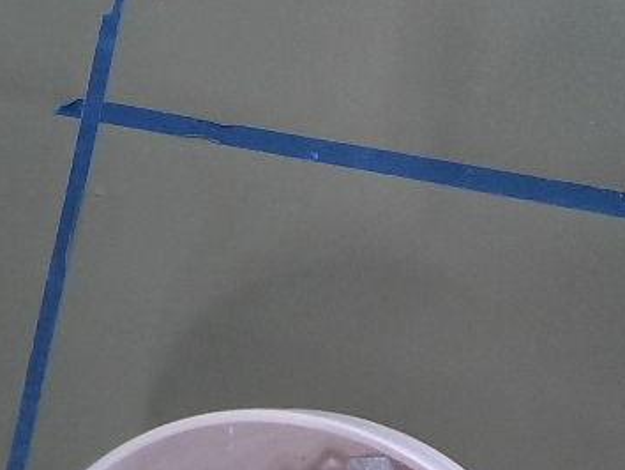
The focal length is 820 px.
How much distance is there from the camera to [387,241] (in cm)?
34.0

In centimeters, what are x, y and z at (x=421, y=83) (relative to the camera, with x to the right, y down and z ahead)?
(4.5, -6.3, 33.5)

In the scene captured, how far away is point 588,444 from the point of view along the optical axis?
1.020ft

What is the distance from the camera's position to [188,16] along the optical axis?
1.228 feet

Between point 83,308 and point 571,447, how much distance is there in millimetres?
223

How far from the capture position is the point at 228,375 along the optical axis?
36.5 centimetres

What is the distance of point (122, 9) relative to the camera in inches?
15.23

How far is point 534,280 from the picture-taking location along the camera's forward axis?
31.8 centimetres

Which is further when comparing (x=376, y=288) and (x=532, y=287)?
(x=376, y=288)

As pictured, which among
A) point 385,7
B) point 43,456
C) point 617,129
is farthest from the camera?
point 43,456

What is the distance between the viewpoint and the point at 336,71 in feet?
1.14

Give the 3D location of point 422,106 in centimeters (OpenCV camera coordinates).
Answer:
(4.6, -5.3, 33.5)

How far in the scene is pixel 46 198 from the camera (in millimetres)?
400

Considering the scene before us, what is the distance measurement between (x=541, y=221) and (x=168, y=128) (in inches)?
6.78

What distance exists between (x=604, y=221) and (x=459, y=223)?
57mm

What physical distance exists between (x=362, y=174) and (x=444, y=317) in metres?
0.07

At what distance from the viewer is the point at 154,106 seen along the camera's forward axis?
0.38m

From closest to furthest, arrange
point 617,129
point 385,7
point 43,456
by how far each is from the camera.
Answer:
point 617,129 → point 385,7 → point 43,456

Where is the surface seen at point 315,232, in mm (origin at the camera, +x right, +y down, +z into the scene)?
(1, -1, 351)

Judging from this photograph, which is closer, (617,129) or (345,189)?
(617,129)

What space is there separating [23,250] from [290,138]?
0.14 m

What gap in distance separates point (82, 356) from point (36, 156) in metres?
0.10
